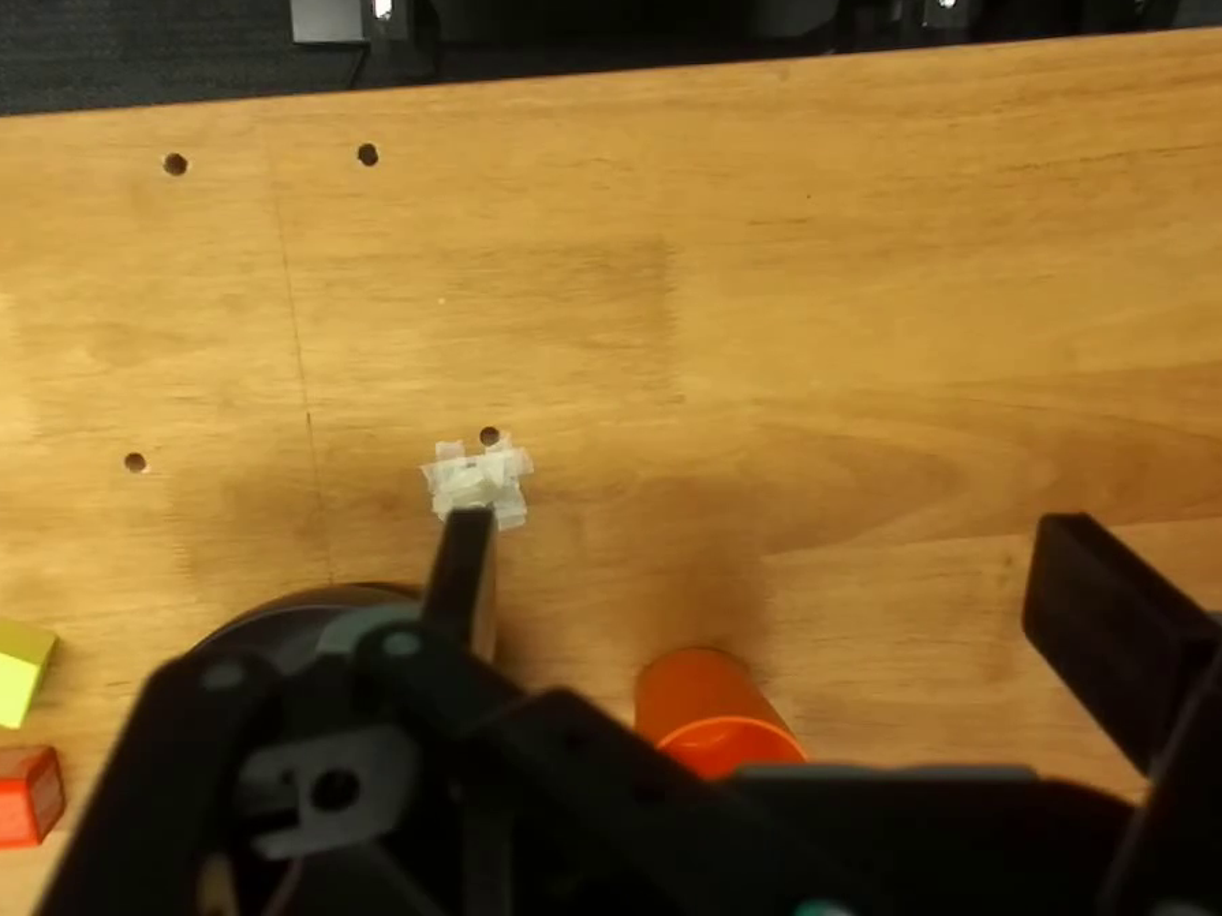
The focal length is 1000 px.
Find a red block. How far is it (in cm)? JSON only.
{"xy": [4, 788], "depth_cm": 45.6}
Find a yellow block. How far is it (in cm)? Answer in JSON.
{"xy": [11, 654], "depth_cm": 44.2}
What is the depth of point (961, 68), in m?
0.42
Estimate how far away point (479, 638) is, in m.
0.13
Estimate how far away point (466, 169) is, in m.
0.42
